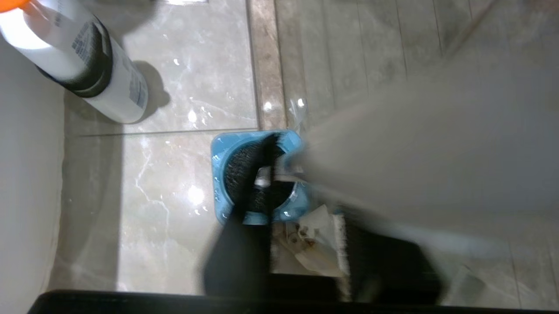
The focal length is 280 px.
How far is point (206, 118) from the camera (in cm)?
48.3
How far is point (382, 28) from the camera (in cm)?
54.0
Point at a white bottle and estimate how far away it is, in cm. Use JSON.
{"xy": [83, 61], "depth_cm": 28.0}
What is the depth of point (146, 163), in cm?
45.7
